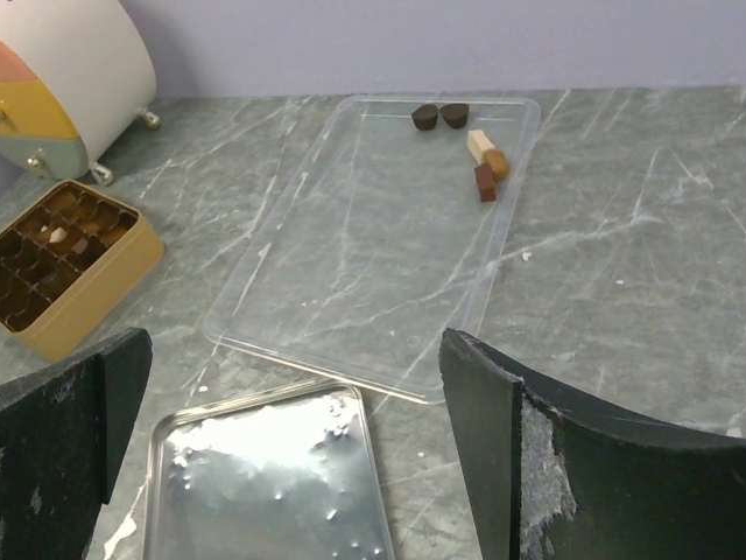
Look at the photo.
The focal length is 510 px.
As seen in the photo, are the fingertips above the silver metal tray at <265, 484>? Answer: yes
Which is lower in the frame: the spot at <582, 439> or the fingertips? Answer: the spot at <582, 439>
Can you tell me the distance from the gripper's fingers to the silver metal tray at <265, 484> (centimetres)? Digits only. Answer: 28.1
